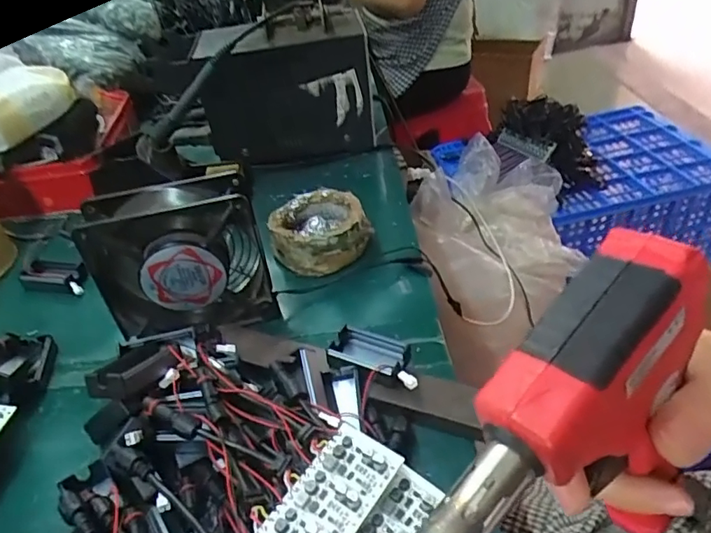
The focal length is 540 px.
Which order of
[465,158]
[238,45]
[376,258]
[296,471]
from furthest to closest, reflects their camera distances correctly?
[465,158]
[238,45]
[376,258]
[296,471]

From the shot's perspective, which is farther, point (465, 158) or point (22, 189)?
point (465, 158)

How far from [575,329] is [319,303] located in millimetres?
314

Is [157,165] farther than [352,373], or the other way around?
[157,165]

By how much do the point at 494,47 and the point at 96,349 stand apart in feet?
6.606

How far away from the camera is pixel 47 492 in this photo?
340 mm

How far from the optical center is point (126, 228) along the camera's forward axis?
0.366 meters

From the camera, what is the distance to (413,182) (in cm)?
76.3

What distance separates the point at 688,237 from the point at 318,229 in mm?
1019

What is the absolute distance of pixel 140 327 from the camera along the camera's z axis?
1.390 feet

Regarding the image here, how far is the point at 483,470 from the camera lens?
14.9 centimetres

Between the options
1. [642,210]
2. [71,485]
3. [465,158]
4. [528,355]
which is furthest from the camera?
[642,210]

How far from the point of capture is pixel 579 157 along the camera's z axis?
42.87 inches

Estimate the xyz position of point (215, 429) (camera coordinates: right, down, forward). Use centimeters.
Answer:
(-7.9, 9.1, 30.4)

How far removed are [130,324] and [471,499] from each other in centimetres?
34.3

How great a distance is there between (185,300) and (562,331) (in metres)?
0.315

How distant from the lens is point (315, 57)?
1.810ft

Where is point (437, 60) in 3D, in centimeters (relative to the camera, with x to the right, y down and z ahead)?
(19.4, -49.2, 129.2)

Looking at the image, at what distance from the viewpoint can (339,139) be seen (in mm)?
637

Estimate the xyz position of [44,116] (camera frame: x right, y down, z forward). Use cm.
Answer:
(-33.9, -16.3, 58.6)

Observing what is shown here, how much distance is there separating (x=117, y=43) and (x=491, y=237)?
1.957 feet

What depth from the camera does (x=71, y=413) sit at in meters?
0.387

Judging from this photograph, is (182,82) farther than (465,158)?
No
